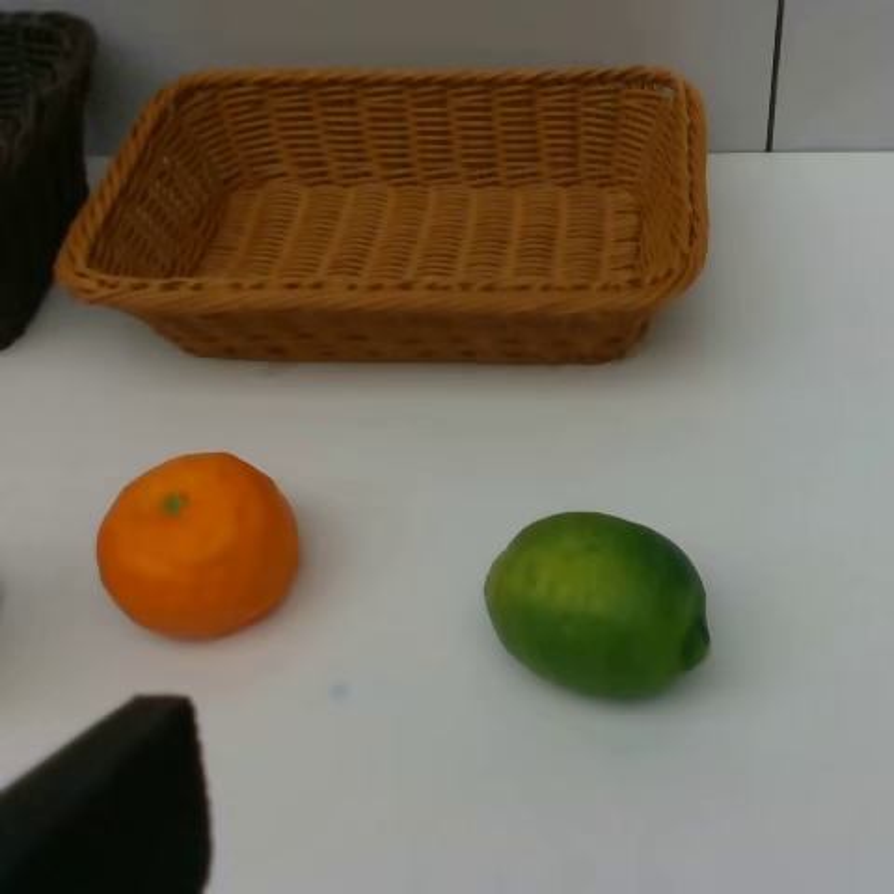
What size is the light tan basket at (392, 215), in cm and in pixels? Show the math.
True span ≈ 29.6 cm
Endpoints: (76, 220), (708, 214)
Span in pixels = √((708 - 76)² + (220 - 214)²) = 632 px
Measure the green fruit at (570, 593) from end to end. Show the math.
True span ≈ 8.4 cm
Endpoints: (494, 563), (709, 648)
Span in pixels = √((709 - 494)² + (648 - 563)²) = 231 px
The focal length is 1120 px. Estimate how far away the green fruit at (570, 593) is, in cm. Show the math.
Distance = focal length × true span / span in pixels = 1120 × 8.4 / 231 = 40.7 cm
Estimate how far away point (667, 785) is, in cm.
39.8
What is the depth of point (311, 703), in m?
0.428
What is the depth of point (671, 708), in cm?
41.9
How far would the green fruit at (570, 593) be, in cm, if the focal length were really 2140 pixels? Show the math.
Distance = focal length × true span / span in pixels = 2140 × 8.4 / 231 = 77.8 cm
